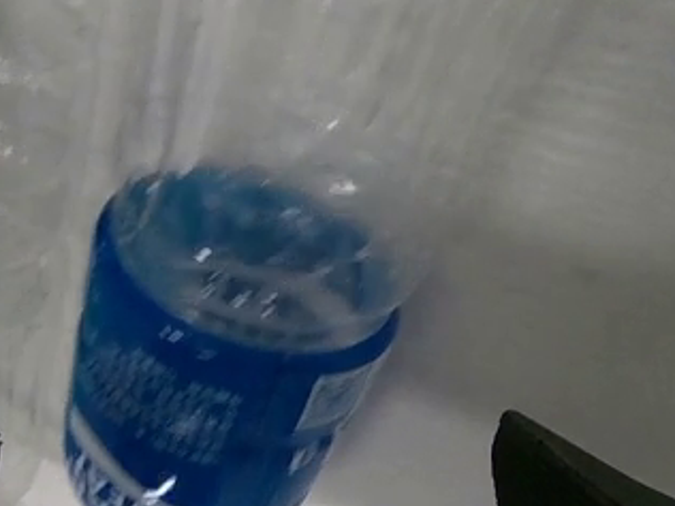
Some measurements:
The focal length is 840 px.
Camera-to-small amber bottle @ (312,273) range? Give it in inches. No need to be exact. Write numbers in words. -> No small amber bottle visible
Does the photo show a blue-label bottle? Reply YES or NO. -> YES
